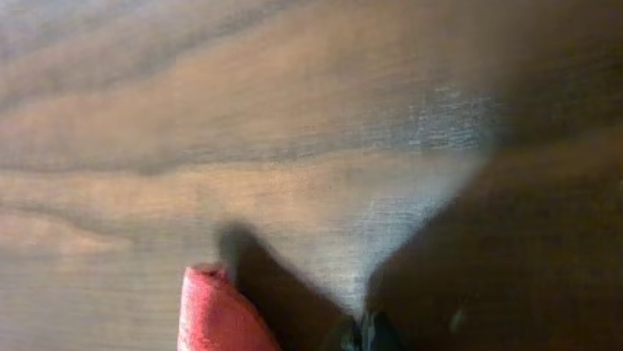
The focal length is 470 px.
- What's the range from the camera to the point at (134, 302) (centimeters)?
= 15.3
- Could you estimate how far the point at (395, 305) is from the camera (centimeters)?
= 9.6
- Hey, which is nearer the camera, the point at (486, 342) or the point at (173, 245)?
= point at (486, 342)
